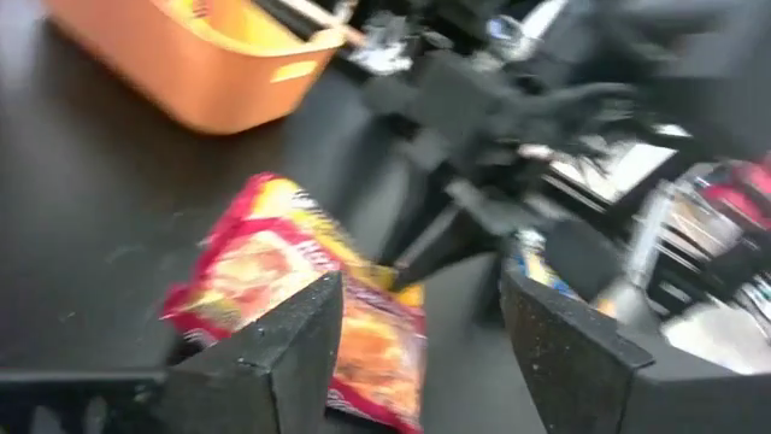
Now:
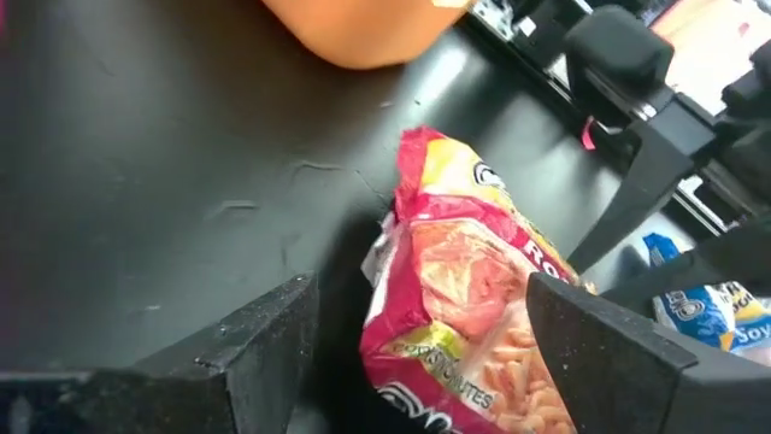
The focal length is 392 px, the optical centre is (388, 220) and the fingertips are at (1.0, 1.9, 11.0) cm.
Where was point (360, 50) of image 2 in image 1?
[229, 122]
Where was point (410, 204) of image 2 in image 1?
[233, 228]
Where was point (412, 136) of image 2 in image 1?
[251, 182]
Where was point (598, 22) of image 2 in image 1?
[375, 87]
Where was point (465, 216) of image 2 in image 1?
[265, 230]
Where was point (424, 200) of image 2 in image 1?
[243, 224]
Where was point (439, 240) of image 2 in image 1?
[240, 246]
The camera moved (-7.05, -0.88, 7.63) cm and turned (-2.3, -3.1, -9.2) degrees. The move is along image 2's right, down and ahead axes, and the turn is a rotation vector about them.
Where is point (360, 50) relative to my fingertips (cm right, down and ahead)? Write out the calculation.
In image 1: (229, 122)
Lens distortion: small
Corrected for the turn = (229, 122) rotated by (2.3, 3.1, 9.2) degrees = (270, 85)
Disparity in x = 270 − 360 = -90 px
Pixels from centre = 270 − 388 = -118 px
Depth = (focal length × move right − pixels from centre × move ahead) ÷ disparity = (392 × (-7.05) − (-118) × 7.63) ÷ (-90) = (-2763.6 − (-900.34)) ÷ (-90) = -1863.26 ÷ (-90) = 20.7 cm
Right of the camera = (x − centre x) × depth ÷ focal length = (360 − 388) × 20.7 ÷ 392 = -1.5 cm
Down from the camera = (y − centre y) × depth ÷ focal length = (50 − 220) × 20.7 ÷ 392 = -9.0 cm
From the fingertips = (right, down, depth) − fingertips = (-1.5, -9.0, 20.7) − (1.0, 1.9, 11.0) = (-2.5, -10.9, 9.7) cm
If I closed now, would that point be between the fingertips? no
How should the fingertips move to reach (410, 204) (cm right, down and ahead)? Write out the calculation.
In image 1: (233, 228)
Lens distortion: small
Corrected for the turn = (233, 228) rotated by (2.3, 3.1, 9.2) degrees = (259, 190)
Disparity in x = 259 − 410 = -151 px
Pixels from centre = 259 − 388 = -129 px
Depth = (focal length × move right − pixels from centre × move ahead) ÷ disparity = (392 × (-7.05) − (-129) × 7.63) ÷ (-151) = (-2763.6 − (-984.27)) ÷ (-151) = -1779.33 ÷ (-151) = 11.8 cm
Right of the camera = (x − centre x) × depth ÷ focal length = (410 − 388) × 11.8 ÷ 392 = 0.7 cm
Down from the camera = (y − centre y) × depth ÷ focal length = (204 − 220) × 11.8 ÷ 392 = -0.5 cm
From the fingertips = (right, down, depth) − fingertips = (0.7, -0.5, 11.8) − (1.0, 1.9, 11.0) = (-0.3, -2.4, 0.8) cm
If I closed now, would that point be between the fingertips? no
